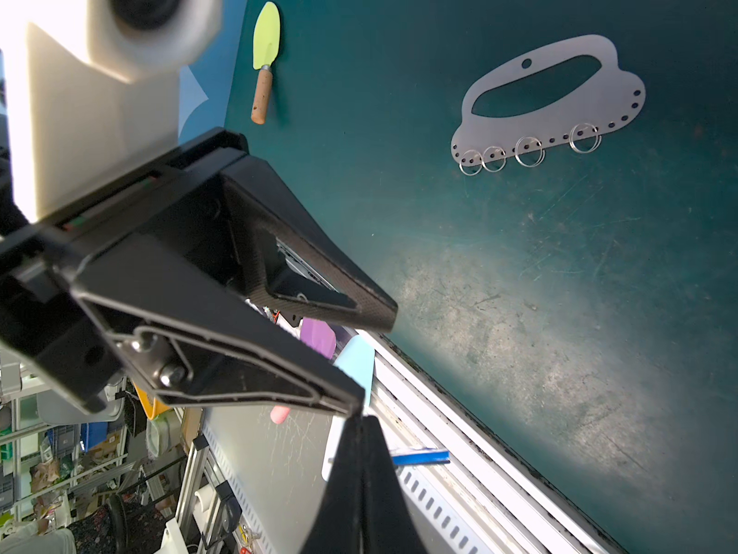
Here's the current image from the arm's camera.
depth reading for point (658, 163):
23.2 cm
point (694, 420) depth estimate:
23.9 cm
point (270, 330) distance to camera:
9.1 cm
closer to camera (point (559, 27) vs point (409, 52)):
Point (559, 27)
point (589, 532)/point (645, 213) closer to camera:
Point (645, 213)
